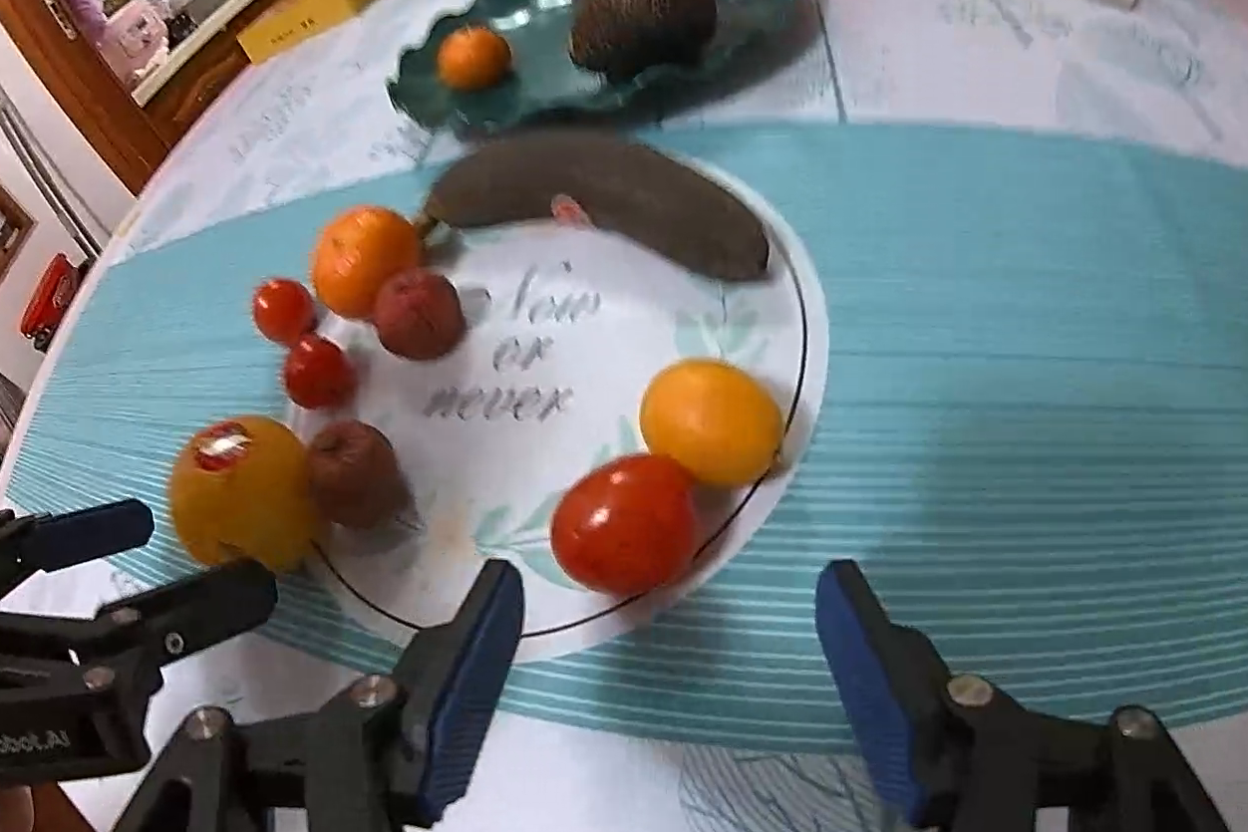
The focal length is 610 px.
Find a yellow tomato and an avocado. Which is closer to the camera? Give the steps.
Yellow tomato: at (713, 420), depth ~ 14.3 cm
Avocado: at (645, 13), depth ~ 22.1 cm
Compare the depths: 14.3 < 22.1
Answer: yellow tomato
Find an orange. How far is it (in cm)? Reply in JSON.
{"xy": [240, 490], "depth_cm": 14.4}
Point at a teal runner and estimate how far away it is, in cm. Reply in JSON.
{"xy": [1114, 345], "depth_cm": 15.6}
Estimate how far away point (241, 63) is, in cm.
112.4
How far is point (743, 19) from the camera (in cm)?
26.1
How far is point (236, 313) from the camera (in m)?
0.257
